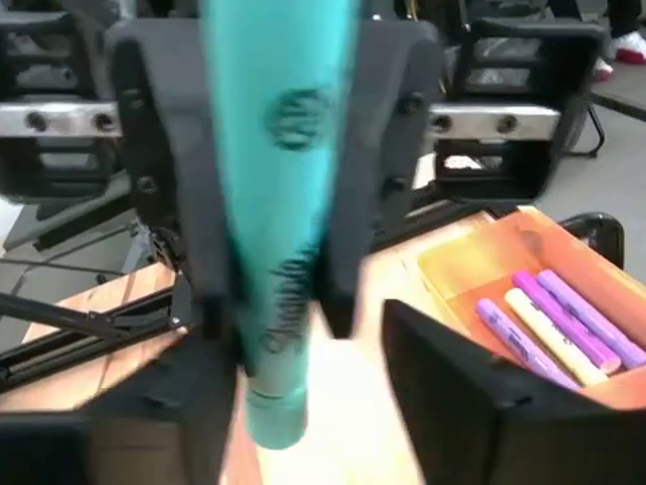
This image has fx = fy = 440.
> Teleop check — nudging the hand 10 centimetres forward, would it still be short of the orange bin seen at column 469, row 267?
Yes.
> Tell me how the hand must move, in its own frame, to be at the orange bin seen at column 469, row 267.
189 millimetres right, 125 millimetres down, 314 millimetres forward.
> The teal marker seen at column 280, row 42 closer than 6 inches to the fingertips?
Yes.
